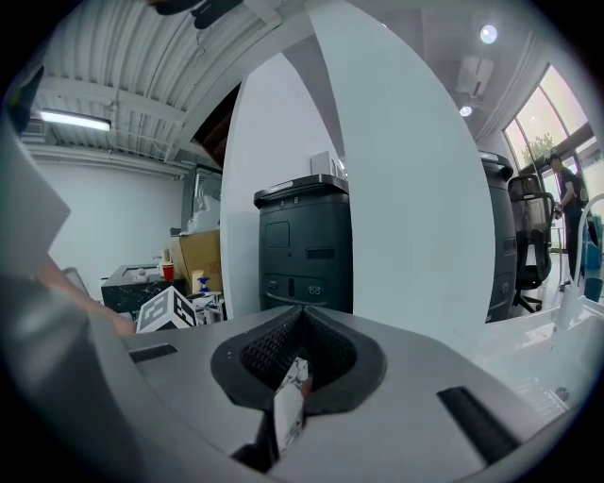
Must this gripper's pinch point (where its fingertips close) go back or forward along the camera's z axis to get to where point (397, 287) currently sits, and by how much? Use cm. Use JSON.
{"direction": "forward", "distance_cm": 6.4}

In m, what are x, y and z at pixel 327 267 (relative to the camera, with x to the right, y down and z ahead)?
(0.103, 0.120, 0.576)

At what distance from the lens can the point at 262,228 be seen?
2.510ft

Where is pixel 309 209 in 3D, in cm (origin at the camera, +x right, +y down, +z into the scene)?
(2.7, -12.5, 62.0)

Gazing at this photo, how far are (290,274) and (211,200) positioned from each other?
150.9 centimetres

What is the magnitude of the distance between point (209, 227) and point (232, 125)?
3.652 ft

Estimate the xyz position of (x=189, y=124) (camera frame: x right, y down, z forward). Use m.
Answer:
(-1.586, -1.584, 1.351)

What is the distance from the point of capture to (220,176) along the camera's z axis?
164.2cm

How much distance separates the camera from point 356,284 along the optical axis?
0.663ft

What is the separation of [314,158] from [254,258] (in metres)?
1.55

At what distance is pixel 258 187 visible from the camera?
3.381ft

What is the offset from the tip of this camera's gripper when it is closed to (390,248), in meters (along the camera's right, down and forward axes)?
(0.127, -0.039, 0.071)

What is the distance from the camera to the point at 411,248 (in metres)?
0.16

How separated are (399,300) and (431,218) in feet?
0.39

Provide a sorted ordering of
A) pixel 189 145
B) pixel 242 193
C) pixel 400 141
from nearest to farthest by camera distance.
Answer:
pixel 400 141
pixel 242 193
pixel 189 145

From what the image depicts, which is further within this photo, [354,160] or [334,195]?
[334,195]

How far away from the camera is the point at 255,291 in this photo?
94.7 cm

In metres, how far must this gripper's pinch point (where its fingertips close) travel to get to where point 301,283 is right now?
0.54

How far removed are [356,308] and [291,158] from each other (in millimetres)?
1580

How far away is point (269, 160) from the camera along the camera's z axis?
113.5 cm

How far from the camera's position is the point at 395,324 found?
16.7 centimetres

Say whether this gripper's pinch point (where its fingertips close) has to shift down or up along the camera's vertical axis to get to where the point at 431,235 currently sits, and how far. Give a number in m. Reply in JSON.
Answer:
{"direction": "up", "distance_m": 0.057}

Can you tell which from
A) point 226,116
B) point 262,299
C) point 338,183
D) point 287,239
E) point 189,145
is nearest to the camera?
point 338,183

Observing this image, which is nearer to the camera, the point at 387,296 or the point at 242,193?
the point at 387,296

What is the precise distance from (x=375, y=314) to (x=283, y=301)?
22.50 inches

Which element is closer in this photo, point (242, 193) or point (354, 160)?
point (354, 160)

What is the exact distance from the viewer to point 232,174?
2.749 feet
